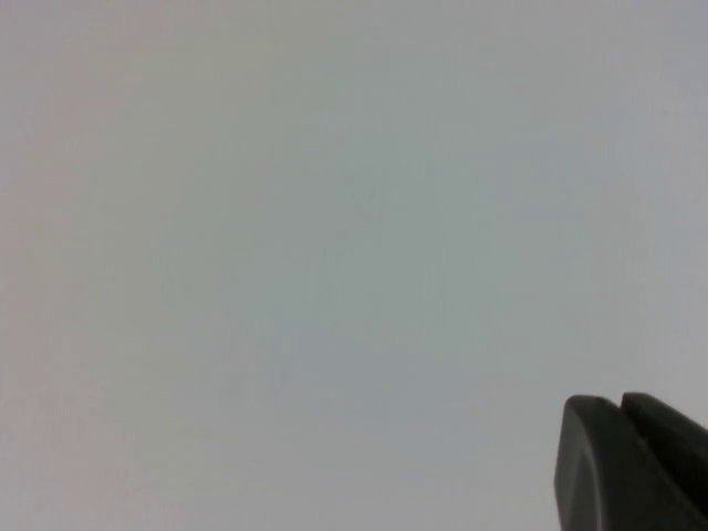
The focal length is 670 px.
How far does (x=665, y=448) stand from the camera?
9.1 centimetres

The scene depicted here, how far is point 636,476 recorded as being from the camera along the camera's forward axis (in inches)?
3.24

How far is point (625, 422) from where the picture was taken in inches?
3.86

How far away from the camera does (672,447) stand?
91 mm

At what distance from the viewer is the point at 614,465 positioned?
0.280 ft

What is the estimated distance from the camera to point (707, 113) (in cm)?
41.6
